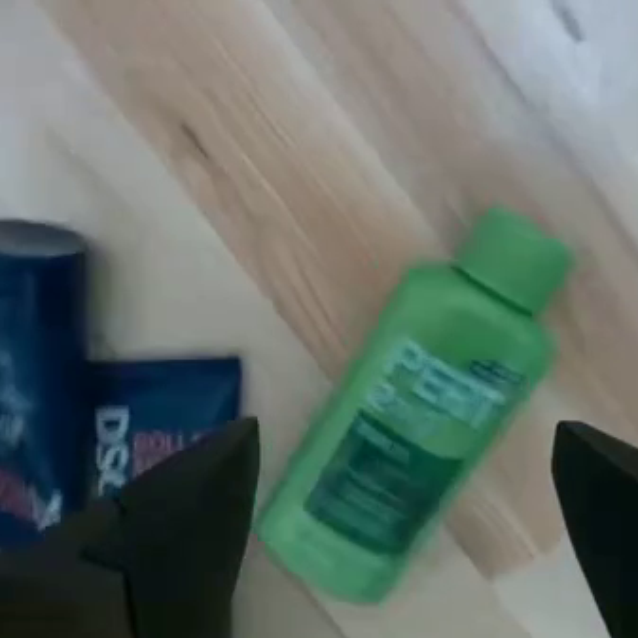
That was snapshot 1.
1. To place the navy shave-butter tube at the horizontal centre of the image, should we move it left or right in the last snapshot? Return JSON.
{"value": "right"}
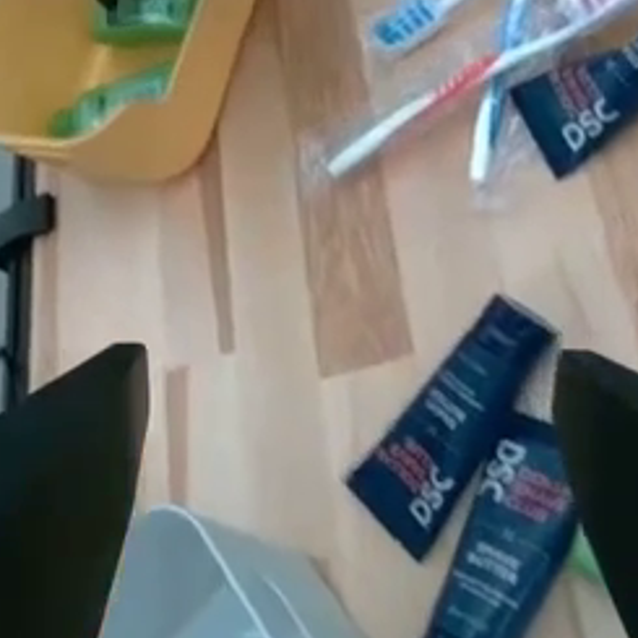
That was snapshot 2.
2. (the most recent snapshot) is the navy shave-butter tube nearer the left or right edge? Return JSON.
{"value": "right"}
